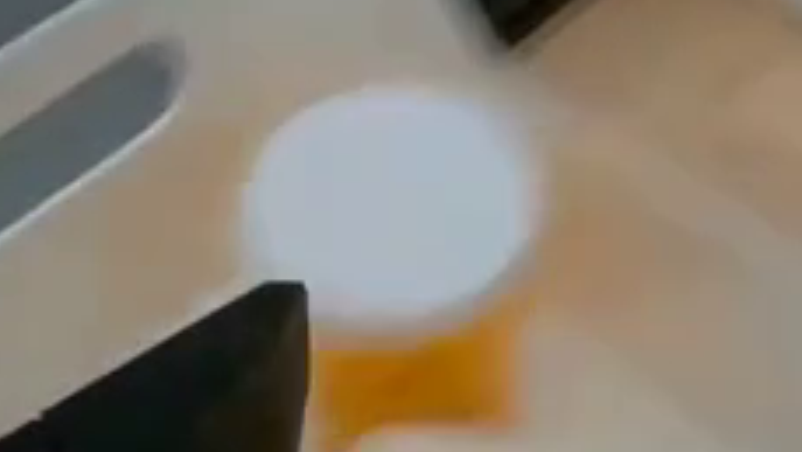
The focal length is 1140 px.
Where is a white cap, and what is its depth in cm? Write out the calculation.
Position in the image: (390, 197)
Opposite edges: (243, 193), (535, 222)
Span in pixels = √((535 − 243)² + (222 − 193)²) = 293 px
Actual span ≈ 4.7 cm
Distance = focal length × actual span / span in pixels = 1140 × 4.7 / 293 = 18.3 cm
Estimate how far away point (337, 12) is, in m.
0.204
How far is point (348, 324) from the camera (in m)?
0.166
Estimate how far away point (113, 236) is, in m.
0.203
